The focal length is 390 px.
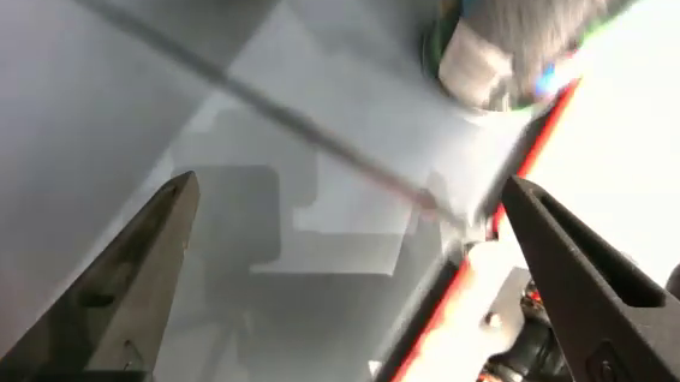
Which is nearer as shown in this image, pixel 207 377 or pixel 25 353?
pixel 25 353

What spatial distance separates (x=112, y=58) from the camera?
200mm

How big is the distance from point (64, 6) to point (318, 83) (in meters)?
0.143

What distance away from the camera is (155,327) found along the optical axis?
0.297 ft

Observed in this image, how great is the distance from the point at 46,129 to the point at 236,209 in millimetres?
105

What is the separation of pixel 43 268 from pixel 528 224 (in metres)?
0.198

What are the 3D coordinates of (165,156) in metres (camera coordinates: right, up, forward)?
(-0.084, 0.016, 0.187)

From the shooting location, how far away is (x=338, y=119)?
0.192 metres

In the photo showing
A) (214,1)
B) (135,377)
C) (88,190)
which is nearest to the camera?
(135,377)

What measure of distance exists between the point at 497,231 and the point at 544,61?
0.075m

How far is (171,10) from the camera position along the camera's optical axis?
0.206 metres

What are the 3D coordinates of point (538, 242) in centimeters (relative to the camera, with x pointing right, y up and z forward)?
(5.5, -1.4, 11.1)

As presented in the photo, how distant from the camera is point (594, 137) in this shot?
19.9 cm

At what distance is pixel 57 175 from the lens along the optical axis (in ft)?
0.604

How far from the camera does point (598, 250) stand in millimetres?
99

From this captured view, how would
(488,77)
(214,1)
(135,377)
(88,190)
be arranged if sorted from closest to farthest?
(135,377) < (488,77) < (88,190) < (214,1)

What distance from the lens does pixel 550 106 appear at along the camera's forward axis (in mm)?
192

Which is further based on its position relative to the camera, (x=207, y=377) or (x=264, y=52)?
(x=264, y=52)

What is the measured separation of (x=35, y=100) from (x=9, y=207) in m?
0.055

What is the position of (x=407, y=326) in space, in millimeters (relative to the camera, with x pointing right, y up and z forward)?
(28, -57, 168)

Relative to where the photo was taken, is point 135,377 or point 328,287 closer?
point 135,377

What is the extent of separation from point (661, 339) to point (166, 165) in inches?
7.25

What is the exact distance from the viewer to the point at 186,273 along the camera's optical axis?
17.3 centimetres
